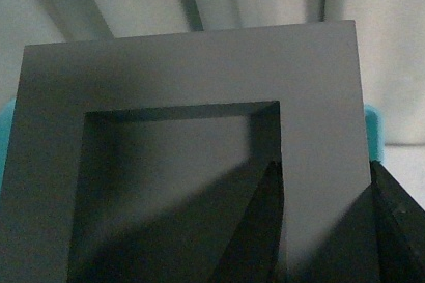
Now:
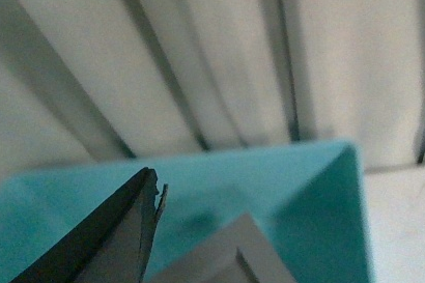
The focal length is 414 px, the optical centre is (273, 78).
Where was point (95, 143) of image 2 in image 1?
hidden
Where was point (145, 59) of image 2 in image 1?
[178, 0]
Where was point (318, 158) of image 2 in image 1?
hidden
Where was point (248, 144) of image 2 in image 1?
hidden
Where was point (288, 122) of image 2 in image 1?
hidden
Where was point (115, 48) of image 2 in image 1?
out of view
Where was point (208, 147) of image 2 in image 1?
hidden
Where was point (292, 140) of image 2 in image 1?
hidden
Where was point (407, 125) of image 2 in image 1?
out of view
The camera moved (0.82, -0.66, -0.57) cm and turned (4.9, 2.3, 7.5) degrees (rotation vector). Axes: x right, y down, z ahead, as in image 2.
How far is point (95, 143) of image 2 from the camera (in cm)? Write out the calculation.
Same point in image 1: hidden, so can't triangulate
Depth ≈ 37.9 cm
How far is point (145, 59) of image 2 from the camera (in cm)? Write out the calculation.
Same point in image 1: (178, 0)
Lens distortion: small
Corrected for the turn = (178, 0) rotated by (-4.9, -2.3, -7.5) degrees = (154, 50)
Shift in x = 154 - 145 = 9 px, too small to triangulate
Depth ≈ 29.6 cm
